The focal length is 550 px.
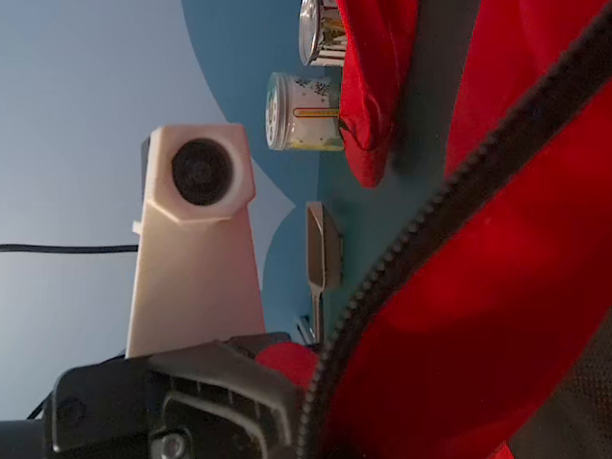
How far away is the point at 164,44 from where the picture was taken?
72.9 cm

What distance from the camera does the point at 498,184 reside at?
0.071 m

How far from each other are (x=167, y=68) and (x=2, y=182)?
10.26 inches

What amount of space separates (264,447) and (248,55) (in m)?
0.683

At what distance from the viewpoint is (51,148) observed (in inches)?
28.85

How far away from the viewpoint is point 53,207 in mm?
754

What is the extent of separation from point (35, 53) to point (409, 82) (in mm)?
511

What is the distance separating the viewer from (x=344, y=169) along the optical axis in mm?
649

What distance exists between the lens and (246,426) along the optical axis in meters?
0.145

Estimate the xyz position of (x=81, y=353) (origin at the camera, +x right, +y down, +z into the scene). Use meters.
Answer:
(-0.323, 0.159, 0.817)

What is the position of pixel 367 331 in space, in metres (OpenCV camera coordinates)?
(0.009, 0.014, 0.088)

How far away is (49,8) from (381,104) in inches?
19.29

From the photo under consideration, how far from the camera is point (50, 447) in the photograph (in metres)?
0.160

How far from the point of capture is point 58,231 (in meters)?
0.765

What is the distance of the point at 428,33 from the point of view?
426mm

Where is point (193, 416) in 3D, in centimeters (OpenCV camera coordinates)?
(-3.1, 4.6, 15.8)
